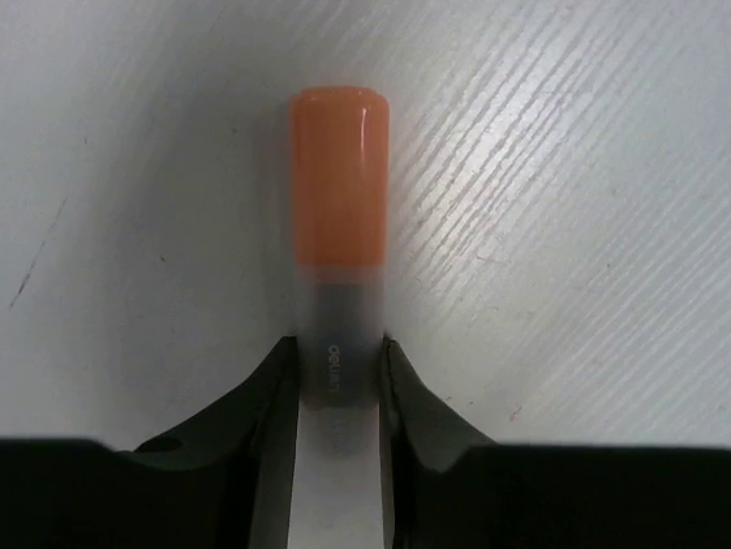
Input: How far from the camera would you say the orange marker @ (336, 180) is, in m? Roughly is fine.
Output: 0.12
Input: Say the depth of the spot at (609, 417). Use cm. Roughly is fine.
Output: 16
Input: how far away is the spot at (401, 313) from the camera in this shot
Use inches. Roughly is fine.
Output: 6
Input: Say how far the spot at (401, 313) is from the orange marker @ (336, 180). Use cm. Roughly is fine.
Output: 4
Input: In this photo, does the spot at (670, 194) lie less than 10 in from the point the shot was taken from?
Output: Yes.
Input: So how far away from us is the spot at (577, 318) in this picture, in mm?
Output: 147
